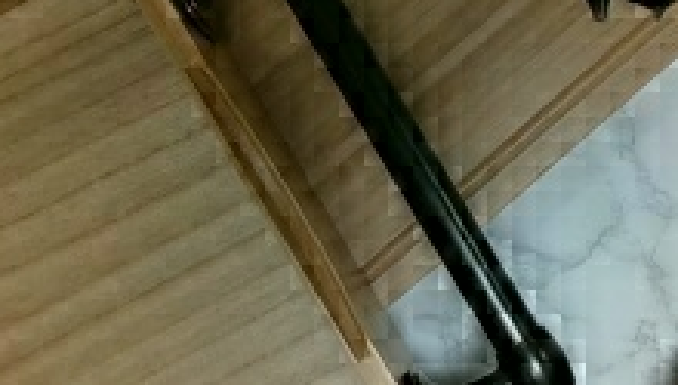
camera depth of the surface at x=516, y=371 (centimetres) = 40.4
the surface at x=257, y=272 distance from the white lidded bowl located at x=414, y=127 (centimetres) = no white lidded bowl in this image
the surface at x=183, y=72 z-depth (centimetres) = 40.3
black bar handle pixel = x=389, y=146
